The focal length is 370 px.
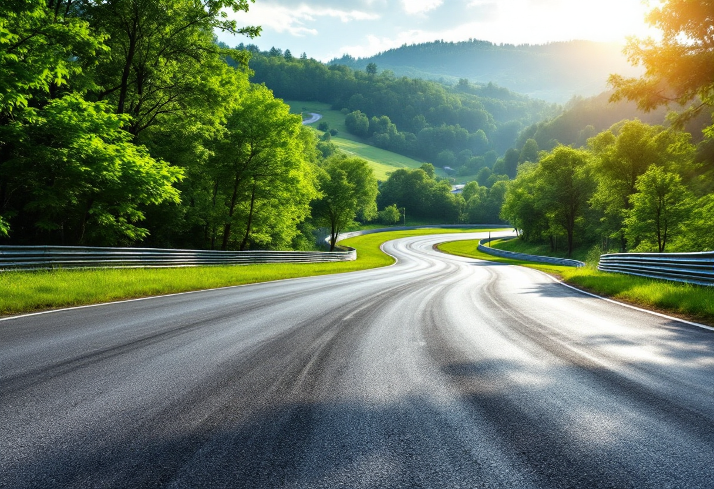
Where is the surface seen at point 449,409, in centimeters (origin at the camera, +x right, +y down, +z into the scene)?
(75, 134, 301)

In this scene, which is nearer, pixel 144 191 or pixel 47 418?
pixel 47 418

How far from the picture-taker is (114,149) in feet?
44.6

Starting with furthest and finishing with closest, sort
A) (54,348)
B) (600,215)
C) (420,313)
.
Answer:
(600,215)
(420,313)
(54,348)

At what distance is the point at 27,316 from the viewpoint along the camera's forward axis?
6.99m

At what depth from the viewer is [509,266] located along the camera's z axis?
34.9 m

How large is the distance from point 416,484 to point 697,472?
168 centimetres

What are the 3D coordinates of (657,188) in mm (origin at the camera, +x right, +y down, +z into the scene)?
(22505, -4202, 27750)

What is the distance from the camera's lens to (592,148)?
55219mm

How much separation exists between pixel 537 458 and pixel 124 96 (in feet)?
62.7

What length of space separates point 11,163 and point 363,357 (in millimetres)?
15918

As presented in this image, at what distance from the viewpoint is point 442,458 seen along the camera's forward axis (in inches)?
90.7

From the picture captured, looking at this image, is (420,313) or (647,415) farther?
(420,313)

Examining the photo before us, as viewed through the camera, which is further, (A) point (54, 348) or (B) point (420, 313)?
(B) point (420, 313)

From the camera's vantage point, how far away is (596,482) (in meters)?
2.07

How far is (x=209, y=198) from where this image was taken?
27078 mm

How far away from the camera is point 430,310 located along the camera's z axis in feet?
28.0

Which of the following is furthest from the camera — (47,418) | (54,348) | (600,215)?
(600,215)

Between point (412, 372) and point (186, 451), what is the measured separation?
7.75 ft

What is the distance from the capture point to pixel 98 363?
414 centimetres

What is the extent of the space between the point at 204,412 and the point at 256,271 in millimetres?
17392

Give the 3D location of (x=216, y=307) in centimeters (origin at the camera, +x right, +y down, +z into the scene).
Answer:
(-323, 145, 852)

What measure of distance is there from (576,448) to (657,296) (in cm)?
921
